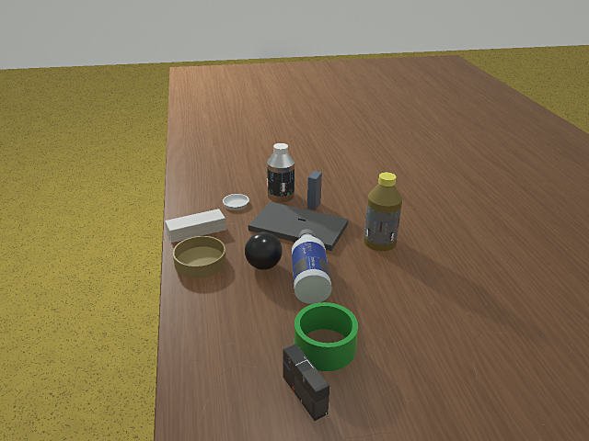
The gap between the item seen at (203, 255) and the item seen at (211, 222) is 3.4 cm.
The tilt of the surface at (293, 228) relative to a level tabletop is 0 deg.
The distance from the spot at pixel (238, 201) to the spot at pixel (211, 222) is 13.0 cm.
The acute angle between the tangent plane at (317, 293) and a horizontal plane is 90 deg.
